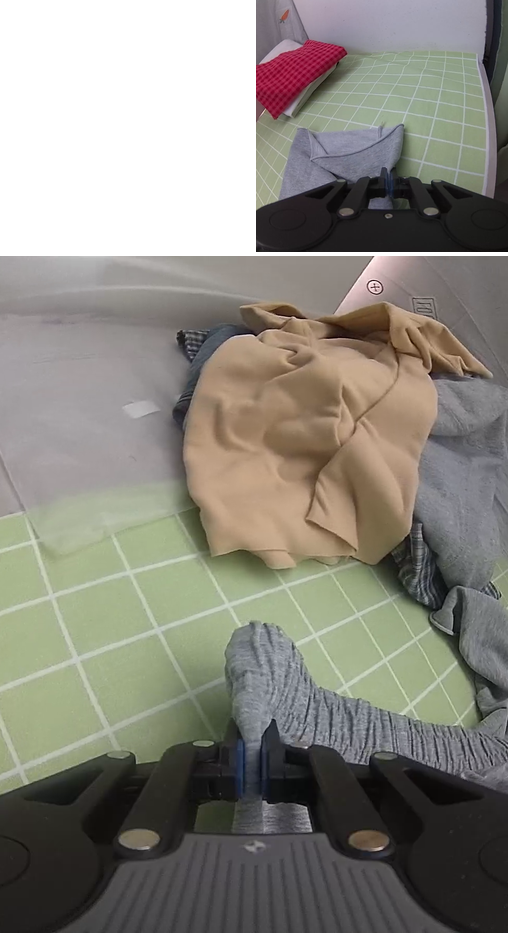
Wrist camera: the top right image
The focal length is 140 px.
What's the camera's distance to the folded red checked cloth at (290, 75)?
about 28.3 cm
Depth of the spot at (370, 46) from the viewer?
about 41.2 cm
Does the spot at (457, 67) or the spot at (370, 24) sit farther from the camera?
the spot at (370, 24)
Is the spot at (343, 72) in excess of 18 cm from the lens? Yes or no?
yes
Along the viewing direction, how far away is the spot at (441, 120)?
about 19.8 cm
Report the depth value at the spot at (417, 16).
about 27.7 cm
Please report the distance between the lens and the spot at (444, 167).
about 15.5 cm
